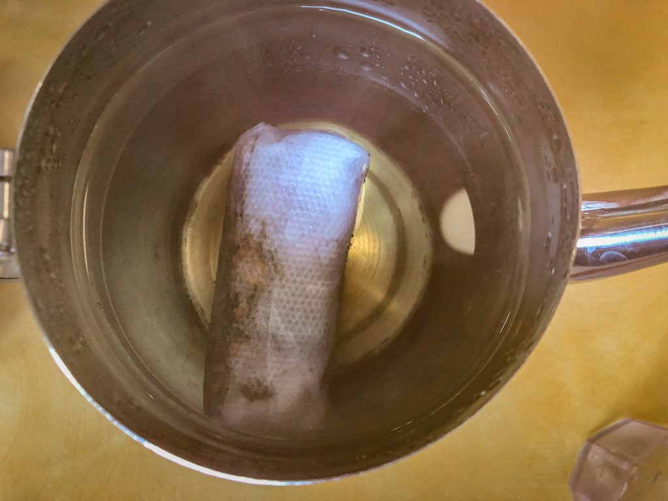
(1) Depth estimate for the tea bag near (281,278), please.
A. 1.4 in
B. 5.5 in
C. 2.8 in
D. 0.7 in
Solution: B.
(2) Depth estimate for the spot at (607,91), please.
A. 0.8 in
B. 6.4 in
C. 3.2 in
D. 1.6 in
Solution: B.
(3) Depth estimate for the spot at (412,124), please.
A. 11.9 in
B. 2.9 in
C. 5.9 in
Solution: C.
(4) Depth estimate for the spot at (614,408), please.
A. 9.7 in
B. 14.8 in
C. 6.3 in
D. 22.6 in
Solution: C.
